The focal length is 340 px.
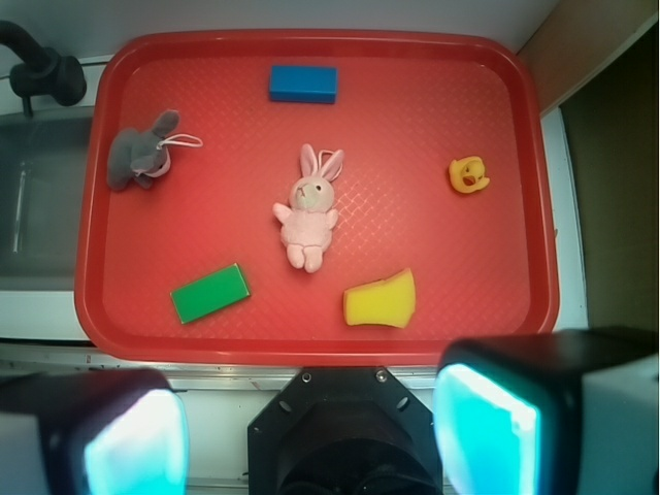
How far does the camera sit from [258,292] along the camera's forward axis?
0.931 ft

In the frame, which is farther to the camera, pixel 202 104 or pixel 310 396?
pixel 202 104

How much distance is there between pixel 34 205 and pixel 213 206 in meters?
0.17

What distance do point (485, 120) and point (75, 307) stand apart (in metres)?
0.39

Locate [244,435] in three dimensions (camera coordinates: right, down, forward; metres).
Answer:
(-0.057, 0.151, 0.275)

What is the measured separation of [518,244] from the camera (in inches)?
11.66

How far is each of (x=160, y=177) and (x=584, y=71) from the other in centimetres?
35.9

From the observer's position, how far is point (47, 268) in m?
0.28

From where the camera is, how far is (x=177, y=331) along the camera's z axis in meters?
0.28

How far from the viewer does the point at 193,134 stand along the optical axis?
0.977ft

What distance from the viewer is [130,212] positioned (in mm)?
289

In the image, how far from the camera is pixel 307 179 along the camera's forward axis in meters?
0.27

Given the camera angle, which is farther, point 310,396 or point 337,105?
point 337,105

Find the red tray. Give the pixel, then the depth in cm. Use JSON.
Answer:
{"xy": [310, 345], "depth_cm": 27.2}

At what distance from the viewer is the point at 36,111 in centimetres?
29.7

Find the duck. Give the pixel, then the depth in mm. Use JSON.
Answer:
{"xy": [469, 173], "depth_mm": 281}

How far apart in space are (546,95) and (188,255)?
34.7 centimetres

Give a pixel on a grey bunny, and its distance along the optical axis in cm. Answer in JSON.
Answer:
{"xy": [140, 152], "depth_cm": 26.7}

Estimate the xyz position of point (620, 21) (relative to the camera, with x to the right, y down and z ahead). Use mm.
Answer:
(212, -160, 198)
